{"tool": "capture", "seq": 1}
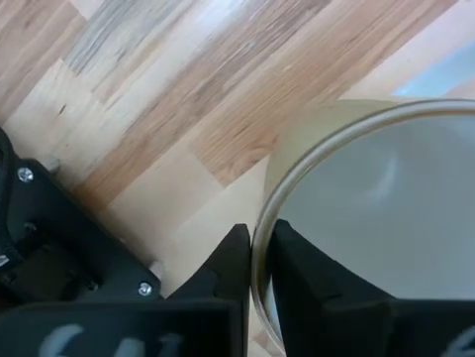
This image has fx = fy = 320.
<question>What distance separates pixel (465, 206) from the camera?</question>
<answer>12.4 cm</answer>
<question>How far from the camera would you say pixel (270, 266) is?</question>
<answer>9.1 cm</answer>
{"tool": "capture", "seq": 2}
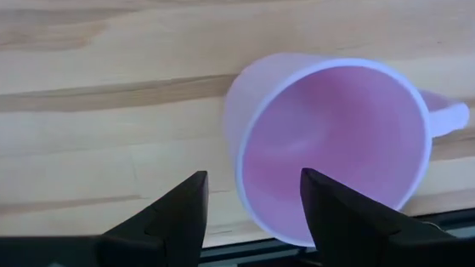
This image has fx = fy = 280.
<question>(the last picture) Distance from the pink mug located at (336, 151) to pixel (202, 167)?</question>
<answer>9.9 cm</answer>
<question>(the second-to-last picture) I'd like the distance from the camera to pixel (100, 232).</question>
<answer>21.0 cm</answer>
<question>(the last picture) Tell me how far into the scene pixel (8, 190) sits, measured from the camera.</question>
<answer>19.4 cm</answer>
